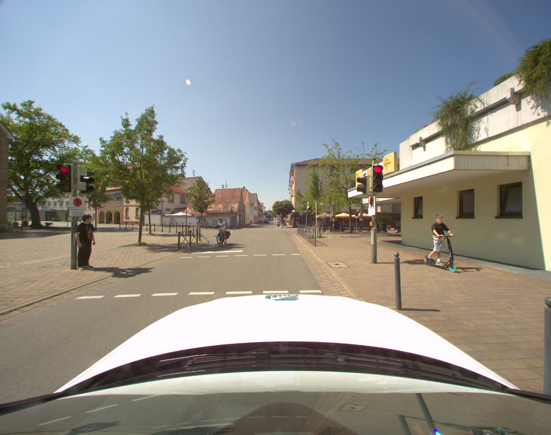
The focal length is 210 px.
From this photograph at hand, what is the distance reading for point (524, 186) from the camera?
5.54 m

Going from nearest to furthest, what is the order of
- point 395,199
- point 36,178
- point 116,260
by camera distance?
point 116,260 → point 395,199 → point 36,178

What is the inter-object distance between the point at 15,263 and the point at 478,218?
15.7 m

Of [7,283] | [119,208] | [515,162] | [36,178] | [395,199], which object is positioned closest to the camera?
[7,283]

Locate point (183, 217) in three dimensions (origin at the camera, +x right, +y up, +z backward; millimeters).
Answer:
(-16097, -21, -36265)

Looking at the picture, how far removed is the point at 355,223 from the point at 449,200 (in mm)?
33239

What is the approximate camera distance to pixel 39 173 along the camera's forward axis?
30925 millimetres

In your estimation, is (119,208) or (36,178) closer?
(36,178)

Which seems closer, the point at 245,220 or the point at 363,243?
the point at 363,243

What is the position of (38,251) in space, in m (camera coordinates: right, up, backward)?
(-10.89, -1.57, -9.69)

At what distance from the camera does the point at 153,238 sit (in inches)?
699

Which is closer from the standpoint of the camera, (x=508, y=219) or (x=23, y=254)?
(x=508, y=219)

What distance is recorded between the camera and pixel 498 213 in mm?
6246

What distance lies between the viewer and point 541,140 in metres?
5.18

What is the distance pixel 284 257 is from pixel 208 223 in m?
29.6

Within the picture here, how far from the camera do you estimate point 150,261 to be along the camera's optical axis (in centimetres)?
764

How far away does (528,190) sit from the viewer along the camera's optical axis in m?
5.46

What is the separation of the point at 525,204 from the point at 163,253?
12.8 meters

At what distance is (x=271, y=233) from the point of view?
22.6 meters

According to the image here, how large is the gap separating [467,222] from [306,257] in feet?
19.0

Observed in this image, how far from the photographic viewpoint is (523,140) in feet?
18.3

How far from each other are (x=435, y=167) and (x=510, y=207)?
2518 mm

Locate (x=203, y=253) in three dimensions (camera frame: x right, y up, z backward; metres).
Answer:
(-3.32, -1.62, -9.64)
